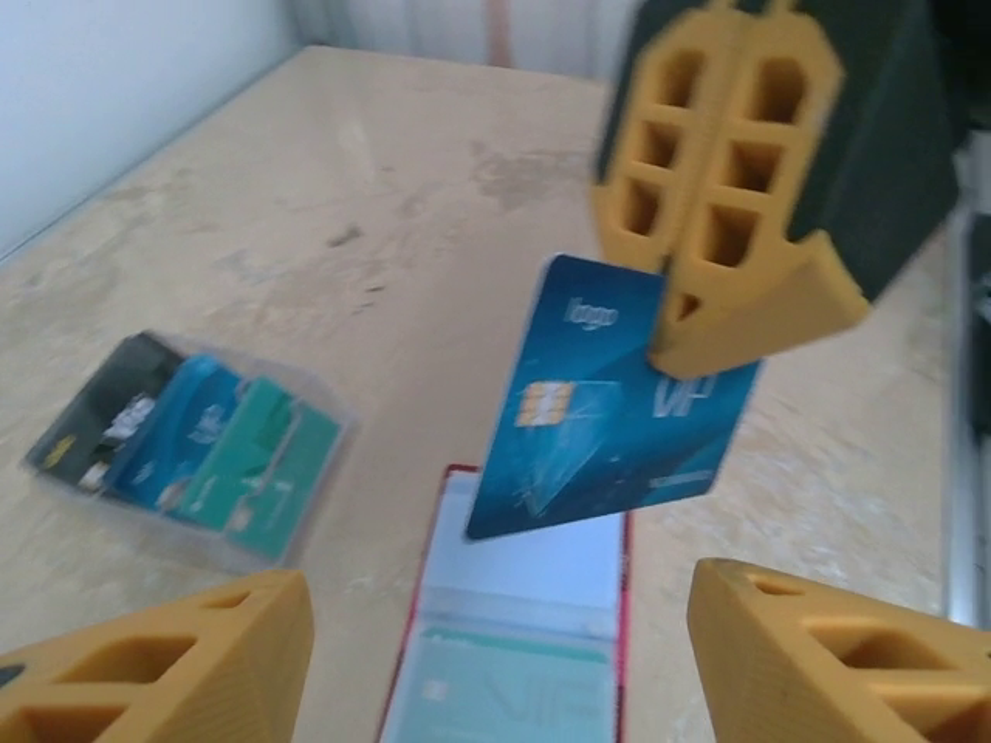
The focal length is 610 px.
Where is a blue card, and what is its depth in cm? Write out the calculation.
Position in the image: (600, 434)
Opposite edges: (590, 518), (662, 279)
Apparent size = sqrt((662 - 590)^2 + (518 - 279)^2) = 250 px
Physical size: about 5.3 cm
Depth = focal length * physical size / apparent size = 610 * 5.3 / 250 = 12.9 cm
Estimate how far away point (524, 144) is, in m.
0.565
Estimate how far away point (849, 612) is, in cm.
7.2
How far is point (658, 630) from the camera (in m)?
0.282
